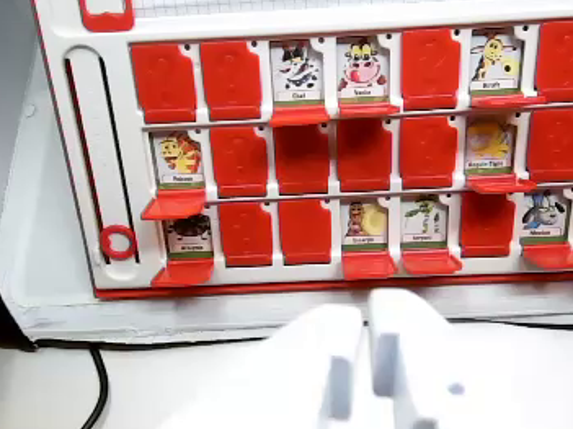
How far does the point at (133,320) lie from the point of view of this shot? Measure in cm. Answer in JSON.
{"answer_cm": 31.2}
Find the distance between the game board at (368,165) and the camera. Measure in cm. Answer in JSON.
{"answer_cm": 28.4}
How far away from the viewer does the point at (324,240) sit? Measure in cm. Answer in JSON.
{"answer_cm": 29.8}
